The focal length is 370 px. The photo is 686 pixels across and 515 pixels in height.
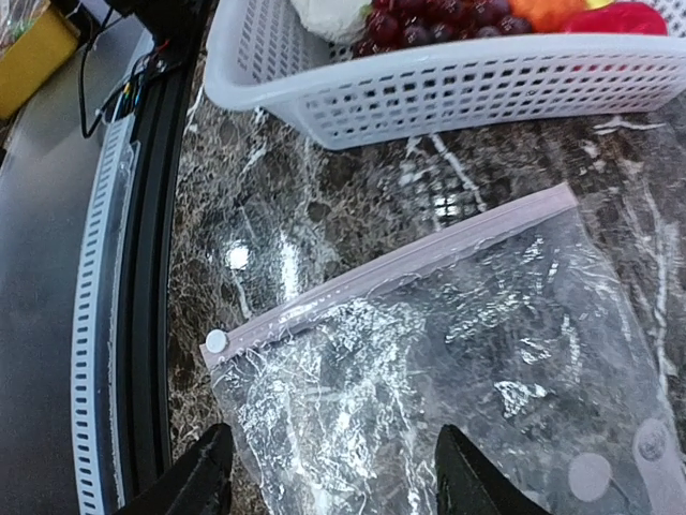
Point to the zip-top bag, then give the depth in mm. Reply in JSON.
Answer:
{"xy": [461, 355], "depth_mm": 194}

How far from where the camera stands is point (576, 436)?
0.520ft

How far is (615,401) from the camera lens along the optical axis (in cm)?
15.7

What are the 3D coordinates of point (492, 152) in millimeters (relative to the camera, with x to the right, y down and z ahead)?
(109, -71, 227)

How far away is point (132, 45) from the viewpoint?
1.469 ft

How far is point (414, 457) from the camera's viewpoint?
0.18m

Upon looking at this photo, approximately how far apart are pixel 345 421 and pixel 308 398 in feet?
0.09

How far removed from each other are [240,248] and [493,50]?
20.4 centimetres

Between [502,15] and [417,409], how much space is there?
0.843 ft

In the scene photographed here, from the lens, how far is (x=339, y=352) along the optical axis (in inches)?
8.47

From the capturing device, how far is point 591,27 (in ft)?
0.55

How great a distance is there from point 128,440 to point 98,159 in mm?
309

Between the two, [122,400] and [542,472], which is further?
[122,400]

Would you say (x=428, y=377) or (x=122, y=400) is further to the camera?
(x=122, y=400)

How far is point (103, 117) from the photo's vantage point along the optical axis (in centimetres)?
39.0

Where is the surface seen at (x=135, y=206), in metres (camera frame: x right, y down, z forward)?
(-0.185, -0.048, 0.309)

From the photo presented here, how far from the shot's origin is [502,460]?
0.17 meters

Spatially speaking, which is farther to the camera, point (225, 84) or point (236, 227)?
point (236, 227)
